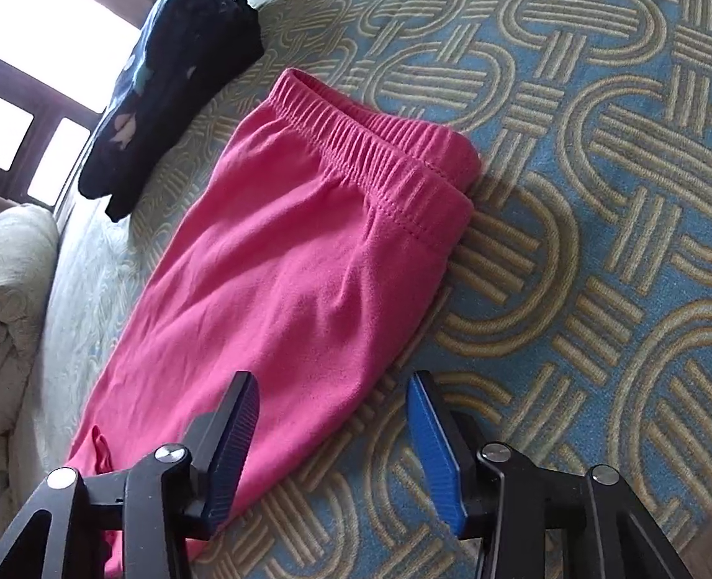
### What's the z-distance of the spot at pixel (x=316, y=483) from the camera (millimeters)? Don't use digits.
One hundred forty-two millimetres

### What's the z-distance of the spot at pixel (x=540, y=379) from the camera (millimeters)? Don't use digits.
One hundred six millimetres

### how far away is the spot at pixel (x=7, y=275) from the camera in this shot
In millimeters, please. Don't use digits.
Six hundred sixty-one millimetres

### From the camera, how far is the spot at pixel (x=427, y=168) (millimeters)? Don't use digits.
One hundred twenty-two millimetres

